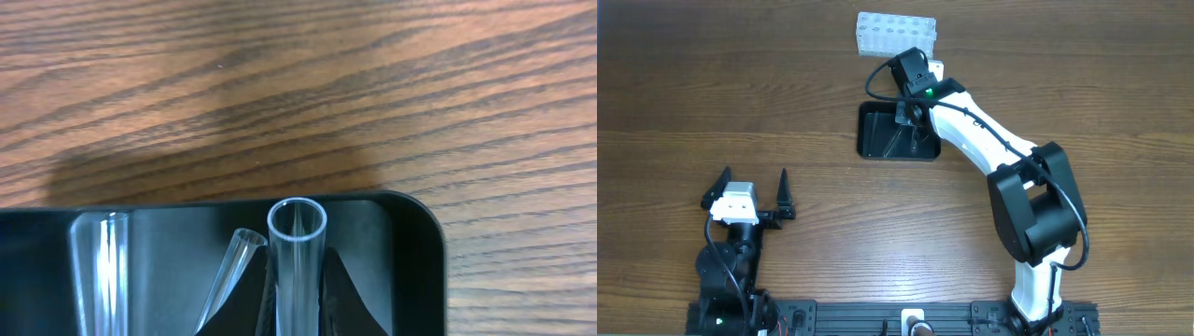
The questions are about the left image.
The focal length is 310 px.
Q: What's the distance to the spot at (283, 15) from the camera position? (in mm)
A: Roughly 148 millimetres from the viewpoint.
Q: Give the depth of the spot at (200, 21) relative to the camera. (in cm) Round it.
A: I'd say 15 centimetres.
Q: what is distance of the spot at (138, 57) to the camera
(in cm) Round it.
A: Around 15 centimetres.
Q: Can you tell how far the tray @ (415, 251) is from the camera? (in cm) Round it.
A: The camera is 13 centimetres from the tray @ (415, 251).
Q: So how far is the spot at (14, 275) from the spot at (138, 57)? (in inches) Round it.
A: 5 inches
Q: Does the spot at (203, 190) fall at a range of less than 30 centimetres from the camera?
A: yes
